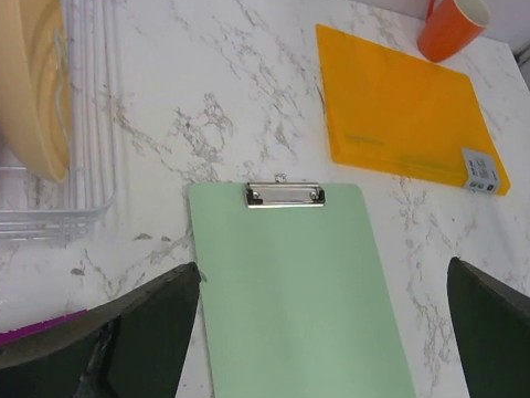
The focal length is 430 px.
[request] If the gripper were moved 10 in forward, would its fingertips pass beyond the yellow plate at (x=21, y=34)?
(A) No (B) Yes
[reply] (B) Yes
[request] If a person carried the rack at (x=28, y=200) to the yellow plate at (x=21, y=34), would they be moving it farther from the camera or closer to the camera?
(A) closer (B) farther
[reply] (A) closer
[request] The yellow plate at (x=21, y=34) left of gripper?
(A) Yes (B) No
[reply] (A) Yes
